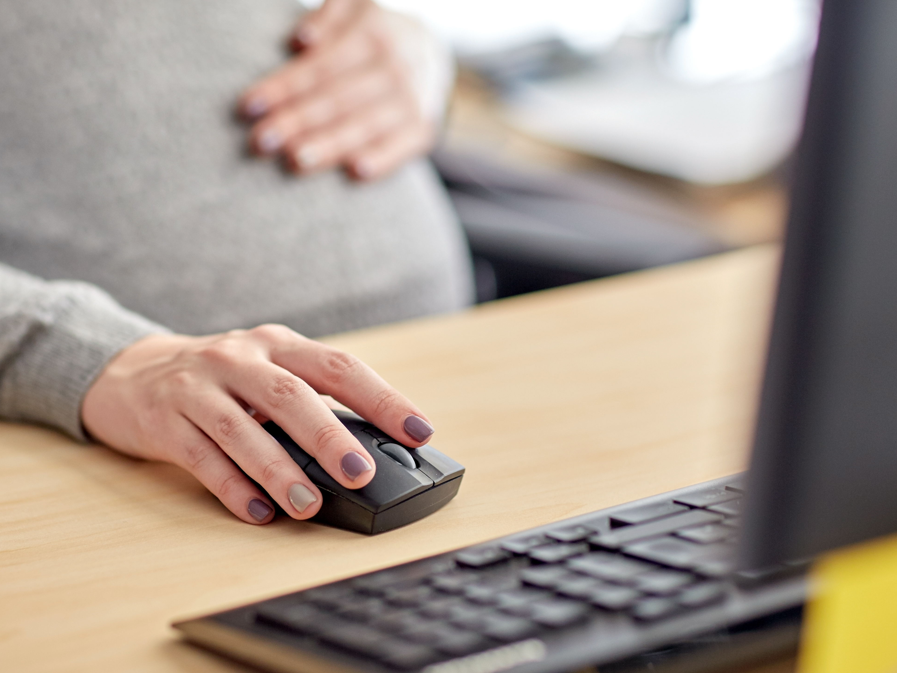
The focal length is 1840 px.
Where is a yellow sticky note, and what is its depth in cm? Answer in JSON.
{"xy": [882, 610], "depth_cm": 60.4}
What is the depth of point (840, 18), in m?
0.529
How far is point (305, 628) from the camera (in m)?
0.634
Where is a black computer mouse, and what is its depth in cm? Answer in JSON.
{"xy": [387, 486], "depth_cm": 74.4}
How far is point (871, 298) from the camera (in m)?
0.552
